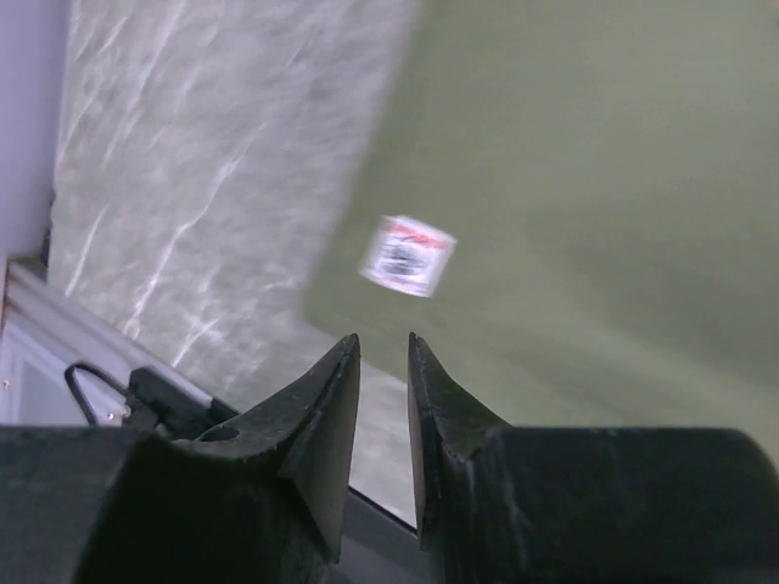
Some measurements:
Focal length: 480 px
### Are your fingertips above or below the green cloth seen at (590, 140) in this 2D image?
Below.

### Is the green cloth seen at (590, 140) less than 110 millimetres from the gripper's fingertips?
No.

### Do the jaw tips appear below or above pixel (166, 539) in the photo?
Above.

